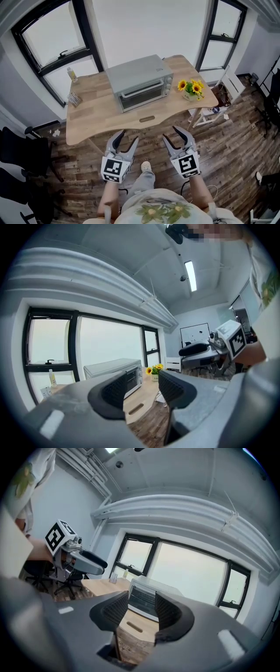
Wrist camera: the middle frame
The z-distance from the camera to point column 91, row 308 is 33.5in.
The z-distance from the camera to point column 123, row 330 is 60.8in.
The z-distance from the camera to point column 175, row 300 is 107.1in.
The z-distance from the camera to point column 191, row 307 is 92.3in.
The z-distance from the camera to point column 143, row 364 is 73.1in.
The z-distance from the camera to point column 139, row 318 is 60.1in.
